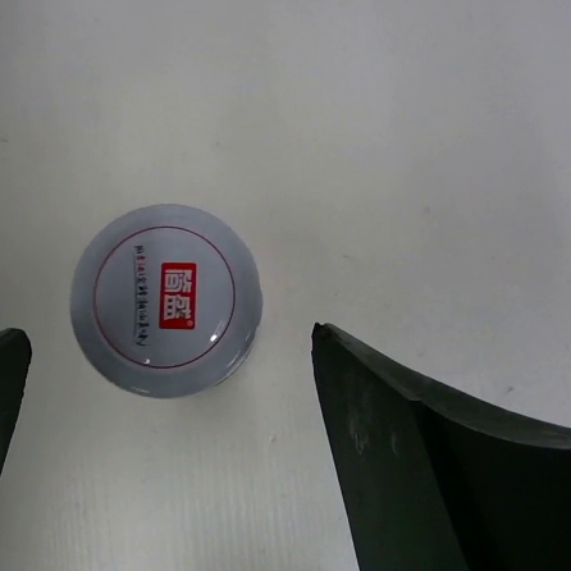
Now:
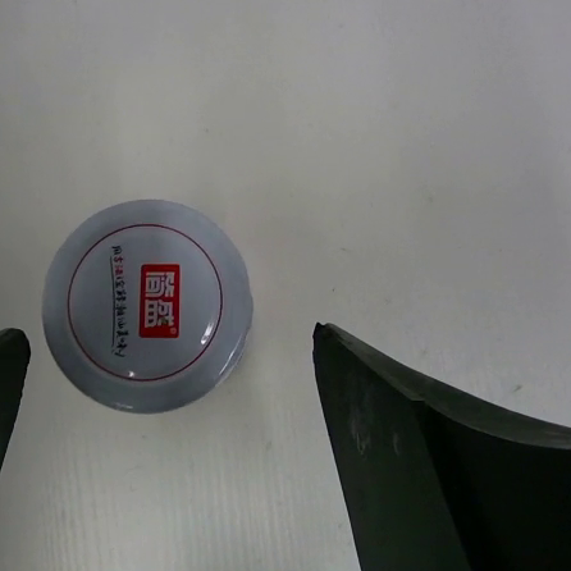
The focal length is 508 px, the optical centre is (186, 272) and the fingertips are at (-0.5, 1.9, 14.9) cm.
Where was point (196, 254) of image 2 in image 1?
[211, 255]
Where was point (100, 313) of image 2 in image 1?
[123, 306]
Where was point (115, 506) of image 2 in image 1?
[127, 497]
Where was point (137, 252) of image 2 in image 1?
[158, 252]
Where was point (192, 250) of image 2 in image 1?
[208, 250]
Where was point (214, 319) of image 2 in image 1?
[227, 314]
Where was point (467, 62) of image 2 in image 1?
[467, 81]
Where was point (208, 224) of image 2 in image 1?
[222, 227]
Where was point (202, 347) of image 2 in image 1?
[216, 339]
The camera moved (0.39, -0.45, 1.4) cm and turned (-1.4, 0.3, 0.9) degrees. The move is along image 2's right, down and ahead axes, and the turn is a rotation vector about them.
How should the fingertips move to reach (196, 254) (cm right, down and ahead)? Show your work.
Match in image 1: (211, 255)
Lens distortion: small
Corrected for the turn = (211, 255) rotated by (1.4, -0.3, -0.9) degrees = (208, 242)
Shift in x = 208 − 196 = 12 px
Pixels from centre = 208 − 186 = 22 px
Depth = (focal length × move right − pixels from centre × move ahead) / shift = (508 × 0.39 − 22 × 1.4) / 12 = (198.12 − 30.8) / 12 = 167.32 / 12 = 13.9 cm
Right of the camera = (x − centre x) × depth / focal length = (196 − 186) × 13.9 / 508 = 0.3 cm
Down from the camera = (y − centre y) × depth / focal length = (254 − 272) × 13.9 / 508 = -0.5 cm
Offset = (right, down, depth) − fingertips = (0.3, -0.5, 13.9) − (-0.5, 1.9, 14.9) = (0.8, -2.4, -1.0) cm
Between the fingers? no
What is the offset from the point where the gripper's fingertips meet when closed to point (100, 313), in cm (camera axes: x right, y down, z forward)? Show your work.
Match in image 1: (123, 306)
Lens distortion: small
Corrected for the turn = (123, 306) rotated by (1.4, -0.3, -0.9) degrees = (121, 295)
Shift in x = 121 − 100 = 21 px
Pixels from centre = 121 − 186 = -65 px
Depth = (focal length × move right − pixels from centre × move ahead) / shift = (508 × 0.39 − (-65) × 1.4) / 21 = (198.12 − (-91)) / 21 = 289.12 / 21 = 13.8 cm
Right of the camera = (x − centre x) × depth / focal length = (100 − 186) × 13.8 / 508 = -2.3 cm
Down from the camera = (y − centre y) × depth / focal length = (313 − 272) × 13.8 / 508 = 1.1 cm
Offset = (right, down, depth) − fingertips = (-2.3, 1.1, 13.8) − (-0.5, 1.9, 14.9) = (-1.8, -0.8, -1.1) cm
Between the fingers? maybe
